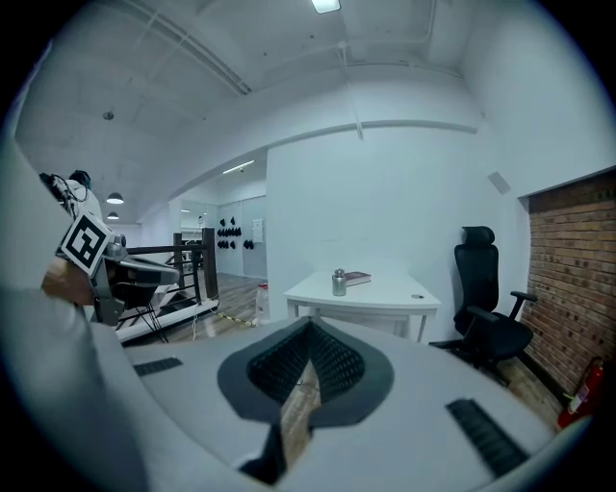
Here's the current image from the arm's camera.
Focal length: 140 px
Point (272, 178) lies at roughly 148.2 cm from the camera.
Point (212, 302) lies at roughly 202.5 cm from the camera.
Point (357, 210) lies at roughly 120.7 cm from the camera.
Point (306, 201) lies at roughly 136.2 cm from the camera.
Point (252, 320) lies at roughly 183.4 cm from the camera.
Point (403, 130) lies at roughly 100.1 cm from the camera.
